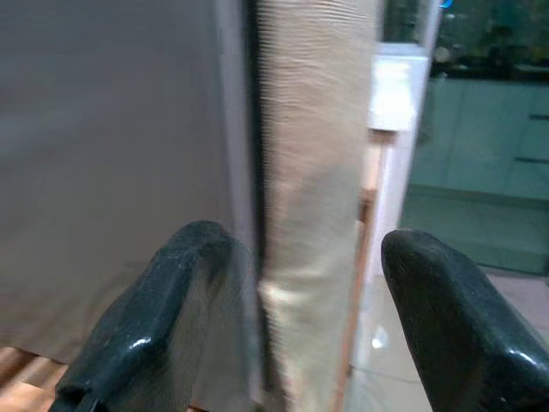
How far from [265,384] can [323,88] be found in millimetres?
179

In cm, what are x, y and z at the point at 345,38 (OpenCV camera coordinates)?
(3.0, -7.4, 15.4)

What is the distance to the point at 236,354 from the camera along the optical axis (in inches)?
8.61

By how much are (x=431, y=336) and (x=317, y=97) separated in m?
0.103

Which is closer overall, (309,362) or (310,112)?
(310,112)

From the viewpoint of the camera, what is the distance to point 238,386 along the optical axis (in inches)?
9.22

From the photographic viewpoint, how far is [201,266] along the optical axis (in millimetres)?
75

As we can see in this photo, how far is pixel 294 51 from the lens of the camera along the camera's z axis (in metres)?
0.130

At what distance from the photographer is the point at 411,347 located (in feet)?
0.275

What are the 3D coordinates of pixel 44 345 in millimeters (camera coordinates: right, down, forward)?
(-204, 122, 306)

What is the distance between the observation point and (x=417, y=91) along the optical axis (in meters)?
1.033

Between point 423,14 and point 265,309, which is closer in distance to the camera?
point 265,309

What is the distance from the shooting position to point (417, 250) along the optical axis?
0.082 meters

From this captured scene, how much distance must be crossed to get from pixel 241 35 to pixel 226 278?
88 mm

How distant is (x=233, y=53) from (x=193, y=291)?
97 mm

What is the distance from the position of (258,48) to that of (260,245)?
0.089 meters

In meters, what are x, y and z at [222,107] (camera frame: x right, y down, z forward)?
(-0.022, -0.040, 0.143)

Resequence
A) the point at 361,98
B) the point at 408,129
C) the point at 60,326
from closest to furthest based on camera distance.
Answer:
1. the point at 361,98
2. the point at 60,326
3. the point at 408,129

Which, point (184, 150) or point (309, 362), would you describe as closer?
point (184, 150)

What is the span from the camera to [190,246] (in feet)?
0.255

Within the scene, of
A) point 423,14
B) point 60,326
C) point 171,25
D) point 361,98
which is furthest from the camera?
point 423,14

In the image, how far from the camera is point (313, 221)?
17.7 centimetres

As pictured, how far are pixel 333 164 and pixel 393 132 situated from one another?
1.634 ft
